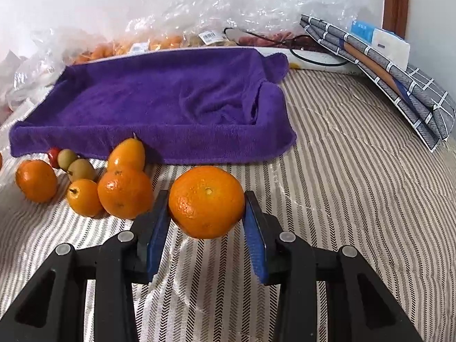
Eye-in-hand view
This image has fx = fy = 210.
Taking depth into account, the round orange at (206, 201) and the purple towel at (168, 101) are 7.6 inches apart.
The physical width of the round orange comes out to 1.6 inches.
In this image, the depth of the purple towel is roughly 10.5 inches.
